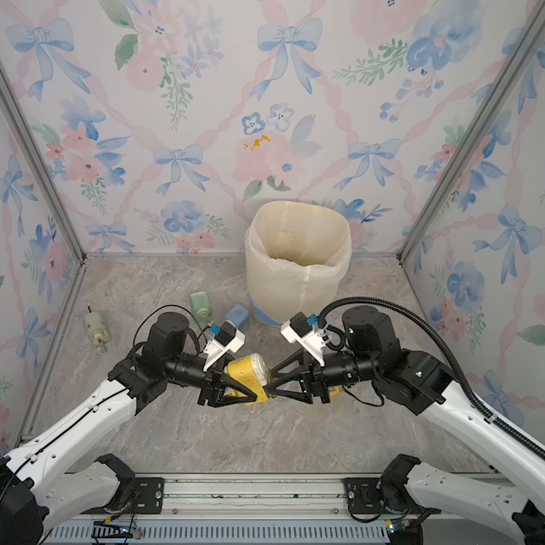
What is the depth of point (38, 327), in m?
1.01
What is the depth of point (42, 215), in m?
1.06
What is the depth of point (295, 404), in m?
0.89
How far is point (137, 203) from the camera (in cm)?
109.6
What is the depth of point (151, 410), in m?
0.88
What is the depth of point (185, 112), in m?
0.89
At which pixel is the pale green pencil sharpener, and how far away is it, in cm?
(97, 330), 94.3 cm
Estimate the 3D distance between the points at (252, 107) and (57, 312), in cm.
87.3
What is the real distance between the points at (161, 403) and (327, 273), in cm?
53.8
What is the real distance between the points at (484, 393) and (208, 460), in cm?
73.8
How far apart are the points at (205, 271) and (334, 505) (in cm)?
76.3
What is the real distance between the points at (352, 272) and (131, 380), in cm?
90.4
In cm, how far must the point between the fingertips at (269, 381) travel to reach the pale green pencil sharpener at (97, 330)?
53.9
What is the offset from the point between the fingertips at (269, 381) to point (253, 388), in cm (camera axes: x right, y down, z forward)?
-3.2, 0.9, -1.6
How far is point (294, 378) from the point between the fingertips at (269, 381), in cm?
6.8
